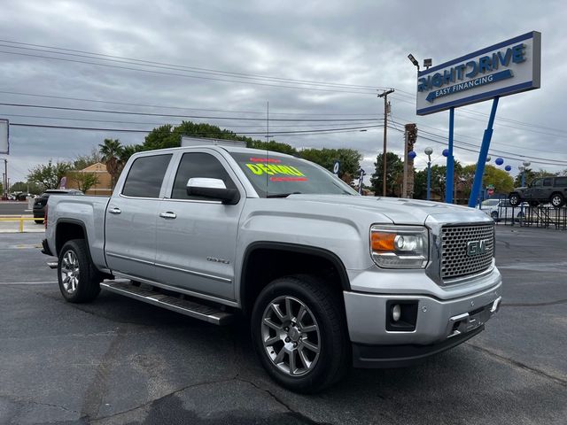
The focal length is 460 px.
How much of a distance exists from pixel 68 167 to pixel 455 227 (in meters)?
75.4

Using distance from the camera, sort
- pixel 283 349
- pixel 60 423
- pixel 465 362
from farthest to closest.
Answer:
pixel 465 362 → pixel 283 349 → pixel 60 423

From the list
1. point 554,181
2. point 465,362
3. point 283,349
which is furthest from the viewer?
point 554,181

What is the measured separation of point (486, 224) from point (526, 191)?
29.2 m

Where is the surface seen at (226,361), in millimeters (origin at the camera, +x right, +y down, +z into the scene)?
(-520, 1358, 4145)

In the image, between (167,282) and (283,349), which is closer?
(283,349)

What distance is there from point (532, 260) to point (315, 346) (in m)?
11.2

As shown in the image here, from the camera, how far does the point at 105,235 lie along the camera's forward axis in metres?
5.46

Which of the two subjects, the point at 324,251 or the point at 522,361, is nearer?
the point at 324,251

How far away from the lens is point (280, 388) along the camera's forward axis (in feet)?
11.7

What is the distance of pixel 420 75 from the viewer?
19.5 m

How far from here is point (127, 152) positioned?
5672cm

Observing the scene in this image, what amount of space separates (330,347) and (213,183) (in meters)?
1.66

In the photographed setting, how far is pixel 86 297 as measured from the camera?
597 cm

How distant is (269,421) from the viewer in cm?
305

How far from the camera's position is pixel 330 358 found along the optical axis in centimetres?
321

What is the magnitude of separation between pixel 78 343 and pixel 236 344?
62.1 inches

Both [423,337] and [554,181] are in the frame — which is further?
[554,181]

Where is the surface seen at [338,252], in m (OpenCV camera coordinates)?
(0.39, 0.28, 3.18)

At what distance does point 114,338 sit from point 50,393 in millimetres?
1315

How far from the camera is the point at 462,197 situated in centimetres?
7631

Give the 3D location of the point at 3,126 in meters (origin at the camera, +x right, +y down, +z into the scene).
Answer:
(-17.07, -5.26, 27.73)

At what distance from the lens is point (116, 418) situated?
10.1 feet
